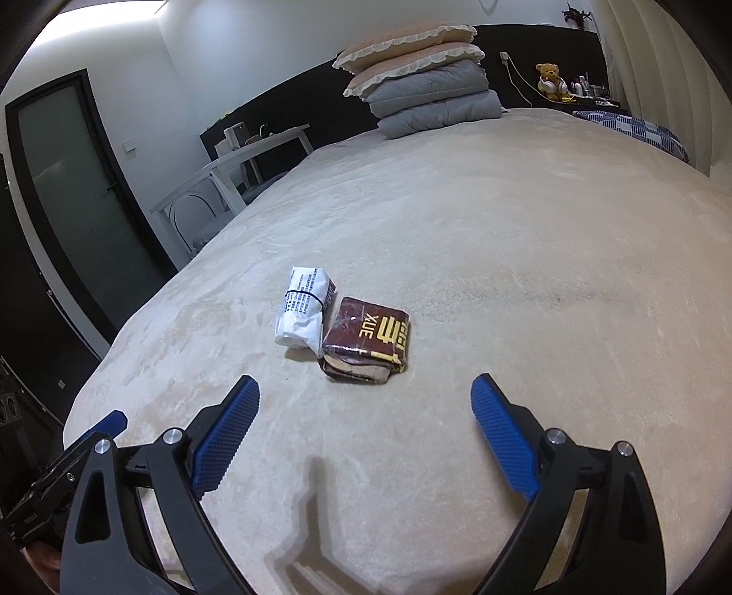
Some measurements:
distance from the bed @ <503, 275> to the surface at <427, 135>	39 in
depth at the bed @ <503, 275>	8 in
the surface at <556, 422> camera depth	5 in
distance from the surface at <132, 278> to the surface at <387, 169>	64 in
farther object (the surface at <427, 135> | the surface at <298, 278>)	the surface at <427, 135>
